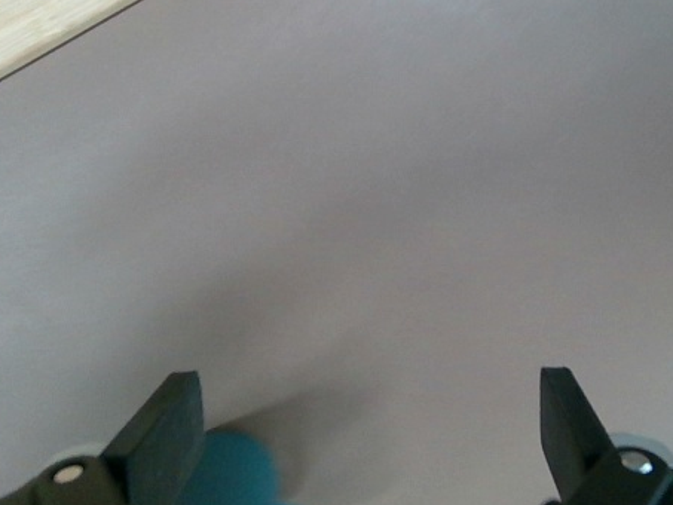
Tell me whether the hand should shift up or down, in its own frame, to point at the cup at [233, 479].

down

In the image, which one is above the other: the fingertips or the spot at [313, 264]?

the spot at [313, 264]

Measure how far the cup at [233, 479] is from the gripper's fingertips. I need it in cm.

24.6 cm

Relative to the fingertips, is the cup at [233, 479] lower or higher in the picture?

lower

